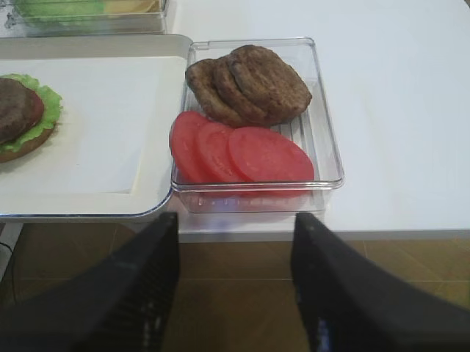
The lateral move that lines the hand up with the dark brown patty @ 272,84 is 4 centimeters right.
For the jaws to point directly at the dark brown patty @ 272,84, the camera frame direction is up.
The camera is separated from the dark brown patty @ 272,84 by 34 centimeters.
